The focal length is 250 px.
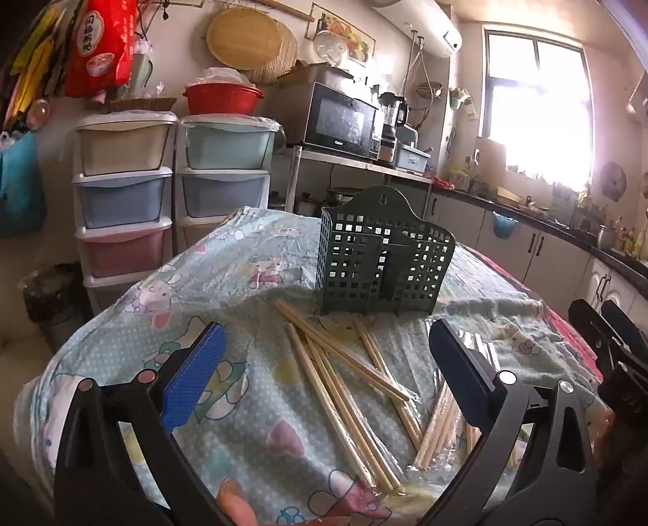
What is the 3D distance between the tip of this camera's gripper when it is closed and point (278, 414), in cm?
8.7

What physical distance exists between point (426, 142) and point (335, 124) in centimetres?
125.0

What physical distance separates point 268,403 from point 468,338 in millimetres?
261

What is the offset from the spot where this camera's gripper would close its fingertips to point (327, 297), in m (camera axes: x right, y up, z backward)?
(0.006, -0.014, -0.175)

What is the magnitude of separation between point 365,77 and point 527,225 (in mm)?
1396

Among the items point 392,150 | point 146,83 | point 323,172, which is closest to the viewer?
point 146,83

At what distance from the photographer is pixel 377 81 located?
1398 millimetres

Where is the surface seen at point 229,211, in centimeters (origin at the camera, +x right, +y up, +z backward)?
(-31.4, 15.6, -78.8)

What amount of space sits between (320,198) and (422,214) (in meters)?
0.776

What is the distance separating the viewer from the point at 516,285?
482 millimetres

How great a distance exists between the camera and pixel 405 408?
0.177m

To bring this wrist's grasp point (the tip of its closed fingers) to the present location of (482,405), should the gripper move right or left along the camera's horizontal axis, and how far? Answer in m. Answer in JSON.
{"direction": "right", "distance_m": 0.051}

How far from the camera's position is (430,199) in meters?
1.613

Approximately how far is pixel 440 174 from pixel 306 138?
146.7cm

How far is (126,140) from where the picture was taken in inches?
18.70

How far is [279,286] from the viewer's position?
1.150ft

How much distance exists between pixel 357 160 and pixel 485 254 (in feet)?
3.414

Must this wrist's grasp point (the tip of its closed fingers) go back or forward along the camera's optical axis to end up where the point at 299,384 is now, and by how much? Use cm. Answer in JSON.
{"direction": "forward", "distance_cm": 6.3}

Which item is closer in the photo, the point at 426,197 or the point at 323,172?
the point at 323,172

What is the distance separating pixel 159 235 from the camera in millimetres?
656

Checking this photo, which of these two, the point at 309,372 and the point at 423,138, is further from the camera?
the point at 423,138

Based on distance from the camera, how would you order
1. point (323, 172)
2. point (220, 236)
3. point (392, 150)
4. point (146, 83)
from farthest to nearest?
point (323, 172), point (392, 150), point (146, 83), point (220, 236)

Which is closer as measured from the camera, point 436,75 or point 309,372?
point 309,372

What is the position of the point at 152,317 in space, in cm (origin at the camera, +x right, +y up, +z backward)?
(-19.2, -6.6, -22.8)

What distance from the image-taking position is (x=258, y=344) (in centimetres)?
22.9

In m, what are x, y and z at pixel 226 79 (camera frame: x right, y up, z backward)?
(-0.338, 0.628, -0.661)

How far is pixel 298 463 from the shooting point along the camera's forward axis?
0.389 ft
